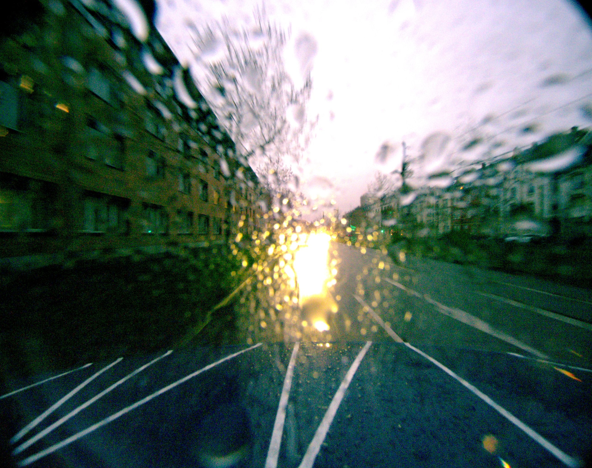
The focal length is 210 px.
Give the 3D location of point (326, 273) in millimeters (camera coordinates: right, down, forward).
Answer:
(1296, 1681, 9057)

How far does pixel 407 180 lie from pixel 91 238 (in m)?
19.6

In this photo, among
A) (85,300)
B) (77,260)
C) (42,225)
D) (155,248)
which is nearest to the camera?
(85,300)

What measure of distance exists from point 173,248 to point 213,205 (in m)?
8.94

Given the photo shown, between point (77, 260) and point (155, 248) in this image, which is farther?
point (155, 248)

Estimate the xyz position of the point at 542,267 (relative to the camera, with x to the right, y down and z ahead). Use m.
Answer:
(10.04, 1.36, 8.54)

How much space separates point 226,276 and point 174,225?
11.7 m

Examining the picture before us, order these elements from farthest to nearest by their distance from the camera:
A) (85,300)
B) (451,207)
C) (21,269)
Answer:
(451,207) → (21,269) → (85,300)

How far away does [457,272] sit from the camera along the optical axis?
856cm

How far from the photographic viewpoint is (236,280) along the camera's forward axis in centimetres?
693

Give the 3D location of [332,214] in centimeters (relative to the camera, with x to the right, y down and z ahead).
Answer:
(837, -447, 4823)

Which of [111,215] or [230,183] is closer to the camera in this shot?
[230,183]

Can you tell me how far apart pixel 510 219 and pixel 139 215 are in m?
57.0

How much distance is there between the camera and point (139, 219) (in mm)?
13003

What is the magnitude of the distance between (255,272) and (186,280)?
112 inches

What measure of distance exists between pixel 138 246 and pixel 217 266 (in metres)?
6.98

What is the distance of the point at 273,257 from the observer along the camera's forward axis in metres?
14.4

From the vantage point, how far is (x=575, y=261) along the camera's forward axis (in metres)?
10.9

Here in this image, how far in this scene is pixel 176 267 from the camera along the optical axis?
9551mm

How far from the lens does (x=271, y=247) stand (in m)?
22.3

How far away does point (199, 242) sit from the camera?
2072 cm

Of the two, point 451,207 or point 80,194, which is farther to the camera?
point 451,207

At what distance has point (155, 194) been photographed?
14.5m
